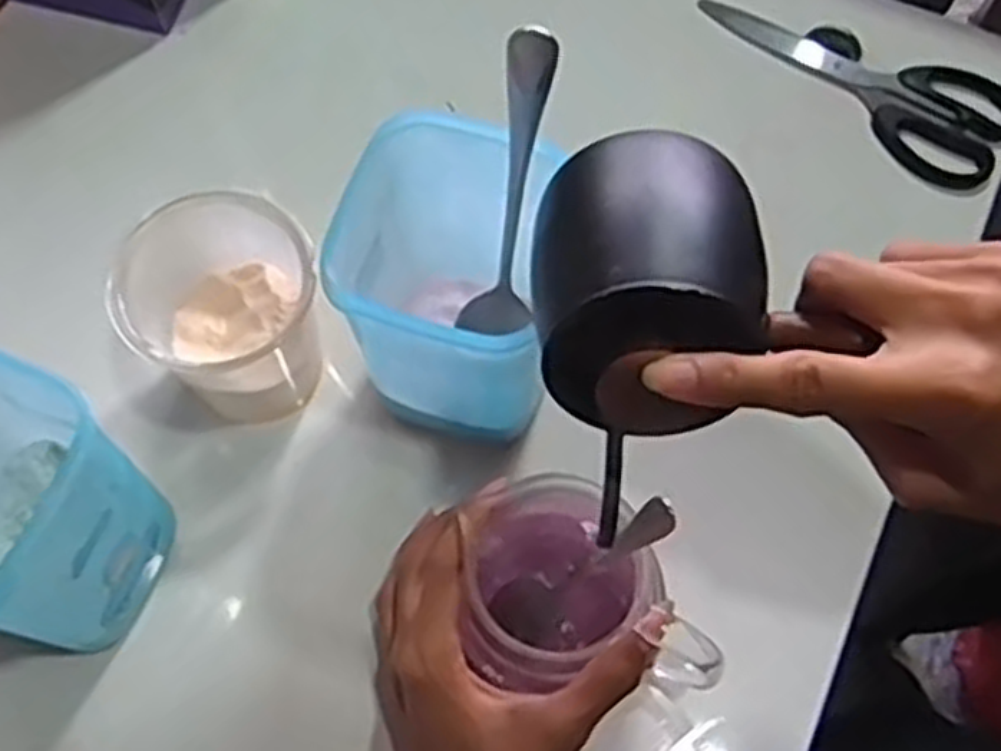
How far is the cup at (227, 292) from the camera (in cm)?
51.1
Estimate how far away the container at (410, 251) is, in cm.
49.1
